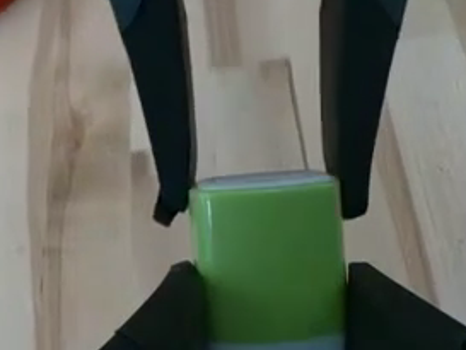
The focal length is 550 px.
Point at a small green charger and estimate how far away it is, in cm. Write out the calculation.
Location: (268, 260)
Endpoints: (205, 280), (344, 266)
Size in the image = sqrt((344 - 205)^2 + (280 - 266)^2) = 140 px
Actual size: about 2.5 cm
Distance from the camera = focal length * actual size / size in the image = 550 * 2.5 / 140 = 9.8 cm
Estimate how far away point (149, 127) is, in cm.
10.4
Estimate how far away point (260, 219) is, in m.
0.10
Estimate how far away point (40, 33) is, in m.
0.33
